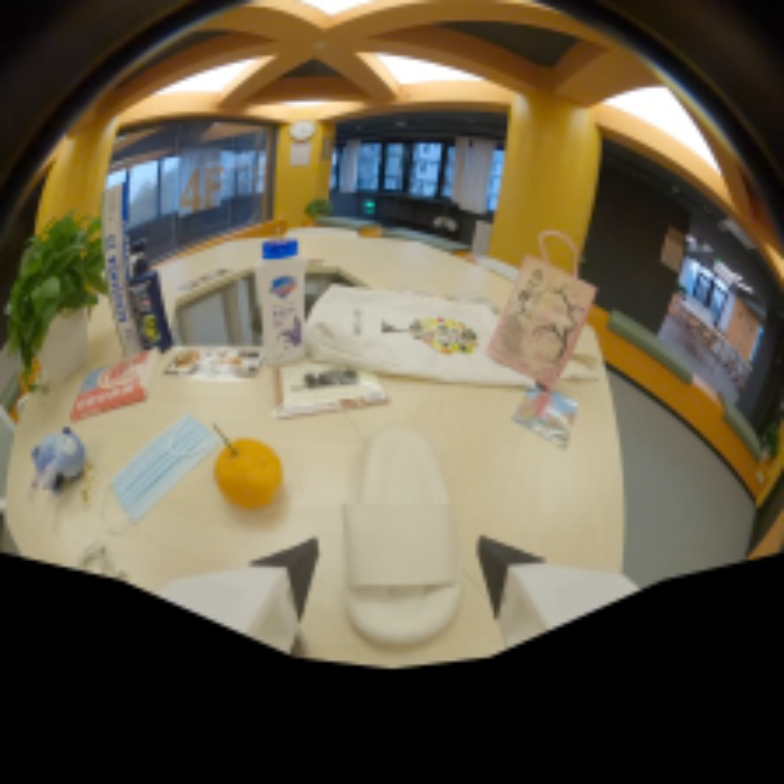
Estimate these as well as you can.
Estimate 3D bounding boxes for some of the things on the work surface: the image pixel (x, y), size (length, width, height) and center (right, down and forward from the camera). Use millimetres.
- white slide slipper: [400, 537]; [238, 101, 49]; [7, 121, 272] mm
- orange fruit: [250, 474]; [59, 58, 64]; [-139, 90, 274] mm

